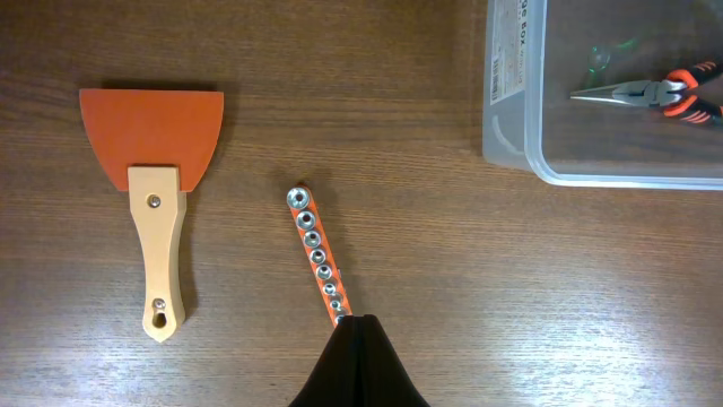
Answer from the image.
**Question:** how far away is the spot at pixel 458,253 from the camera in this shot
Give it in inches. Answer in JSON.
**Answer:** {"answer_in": 11.3}

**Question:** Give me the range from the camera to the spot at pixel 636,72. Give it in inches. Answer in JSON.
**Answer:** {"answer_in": 11.0}

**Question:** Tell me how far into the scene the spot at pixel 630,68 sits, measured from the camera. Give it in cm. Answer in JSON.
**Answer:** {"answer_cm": 27.8}

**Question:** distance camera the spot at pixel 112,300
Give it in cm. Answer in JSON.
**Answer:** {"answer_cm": 28.1}

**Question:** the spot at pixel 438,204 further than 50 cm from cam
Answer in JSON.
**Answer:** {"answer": false}

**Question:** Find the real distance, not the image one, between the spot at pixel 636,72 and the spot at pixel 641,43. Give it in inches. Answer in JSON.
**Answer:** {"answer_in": 0.9}

